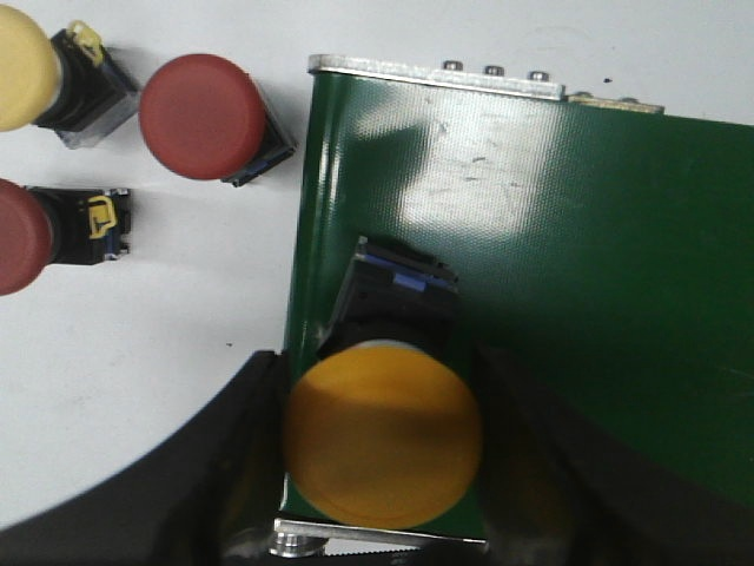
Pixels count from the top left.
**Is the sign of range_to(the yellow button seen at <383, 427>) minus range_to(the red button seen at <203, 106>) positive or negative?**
Negative.

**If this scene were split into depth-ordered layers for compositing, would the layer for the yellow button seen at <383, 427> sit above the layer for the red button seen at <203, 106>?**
Yes.

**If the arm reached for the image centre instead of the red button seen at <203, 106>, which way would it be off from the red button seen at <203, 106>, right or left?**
Right.

